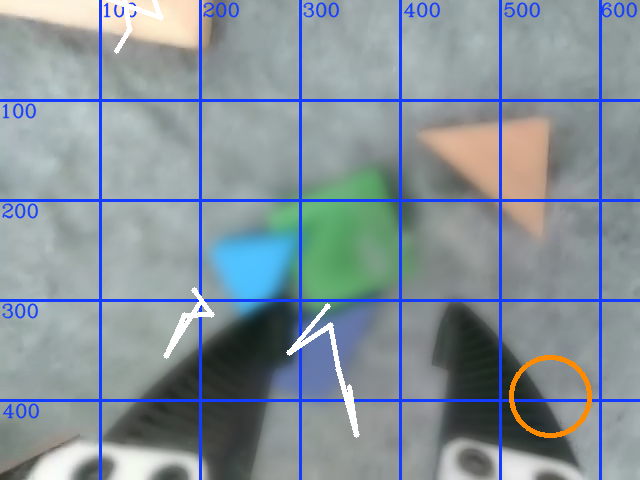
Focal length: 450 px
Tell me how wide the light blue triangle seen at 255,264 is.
2.0 cm.
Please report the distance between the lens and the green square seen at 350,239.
13.8 cm.
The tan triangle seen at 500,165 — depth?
12.8 cm.
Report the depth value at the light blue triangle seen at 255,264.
13.7 cm.
